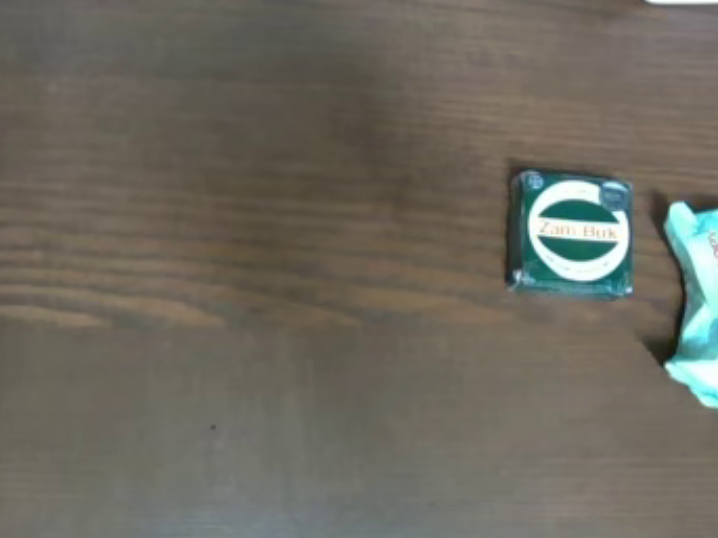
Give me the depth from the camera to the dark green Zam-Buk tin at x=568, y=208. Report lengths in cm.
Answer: Around 36.4 centimetres.
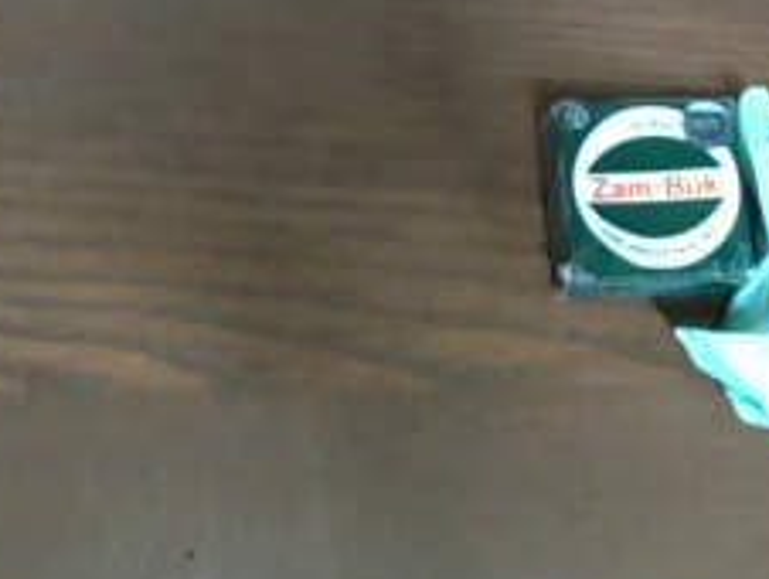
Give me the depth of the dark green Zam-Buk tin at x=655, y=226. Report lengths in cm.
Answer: Around 36.0 centimetres.
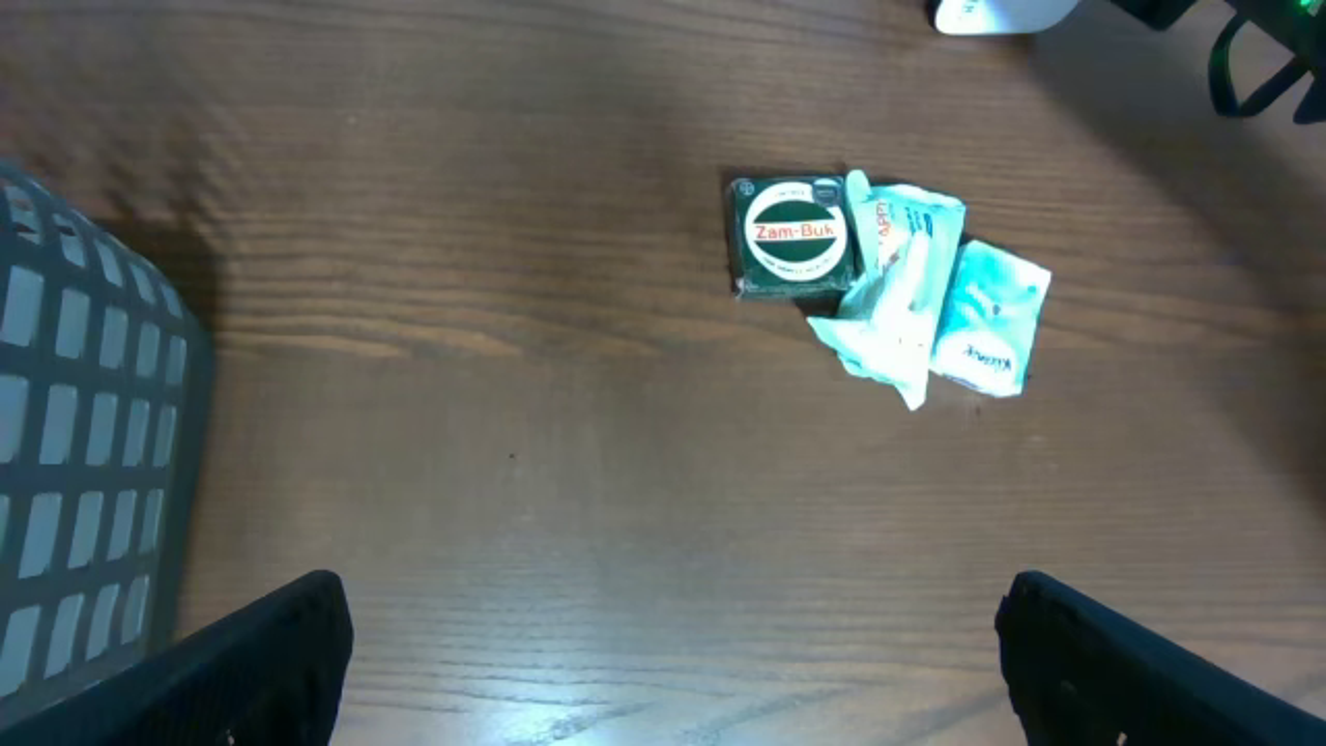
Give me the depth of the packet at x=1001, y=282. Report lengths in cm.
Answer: Around 36.4 centimetres.
